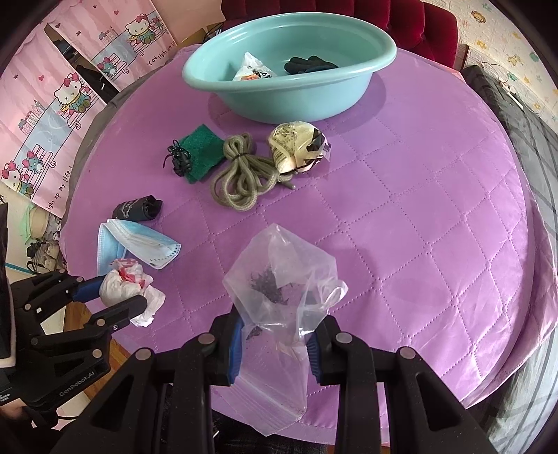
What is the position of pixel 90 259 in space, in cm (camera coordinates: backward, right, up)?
(-25.4, -30.2, -2.9)

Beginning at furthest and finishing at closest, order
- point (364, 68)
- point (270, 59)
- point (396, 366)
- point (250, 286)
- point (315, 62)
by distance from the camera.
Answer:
point (270, 59) → point (315, 62) → point (364, 68) → point (250, 286) → point (396, 366)

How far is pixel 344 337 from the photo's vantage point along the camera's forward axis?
7.7 cm

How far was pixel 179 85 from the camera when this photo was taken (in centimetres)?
32.6

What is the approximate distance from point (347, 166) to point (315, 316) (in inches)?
6.80

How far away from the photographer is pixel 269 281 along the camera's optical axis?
9.6cm

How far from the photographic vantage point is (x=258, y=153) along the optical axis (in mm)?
236

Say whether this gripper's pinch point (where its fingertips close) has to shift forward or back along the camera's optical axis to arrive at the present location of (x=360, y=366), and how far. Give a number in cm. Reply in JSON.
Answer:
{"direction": "back", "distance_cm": 6.9}

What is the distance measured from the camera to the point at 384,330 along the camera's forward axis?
0.504 feet

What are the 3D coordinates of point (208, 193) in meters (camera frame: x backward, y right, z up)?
(-0.234, -0.076, 0.055)

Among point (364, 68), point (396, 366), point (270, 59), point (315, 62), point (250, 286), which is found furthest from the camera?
point (270, 59)

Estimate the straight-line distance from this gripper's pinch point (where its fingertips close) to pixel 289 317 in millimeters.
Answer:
43

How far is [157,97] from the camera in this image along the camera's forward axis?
1.083 feet

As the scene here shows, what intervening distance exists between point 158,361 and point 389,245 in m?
0.187

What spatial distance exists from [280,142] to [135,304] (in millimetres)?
190

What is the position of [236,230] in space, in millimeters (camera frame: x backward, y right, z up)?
(-214, -39, 12)

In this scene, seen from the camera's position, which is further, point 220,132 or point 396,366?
point 220,132

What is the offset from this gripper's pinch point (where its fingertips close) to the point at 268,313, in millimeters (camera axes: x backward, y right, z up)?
(37, -4, 5)

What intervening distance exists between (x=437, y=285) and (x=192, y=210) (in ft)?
0.872

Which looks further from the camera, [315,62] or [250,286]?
[315,62]

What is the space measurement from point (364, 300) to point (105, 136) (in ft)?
1.923

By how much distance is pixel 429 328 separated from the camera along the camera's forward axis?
0.466 feet

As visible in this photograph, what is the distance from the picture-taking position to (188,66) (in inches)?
7.31

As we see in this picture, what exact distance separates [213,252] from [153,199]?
4.32 inches

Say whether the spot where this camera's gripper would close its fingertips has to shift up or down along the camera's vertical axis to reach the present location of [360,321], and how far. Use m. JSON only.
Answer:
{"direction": "down", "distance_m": 0.030}

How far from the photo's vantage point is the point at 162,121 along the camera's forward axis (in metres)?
0.298

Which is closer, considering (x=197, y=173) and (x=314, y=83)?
(x=314, y=83)
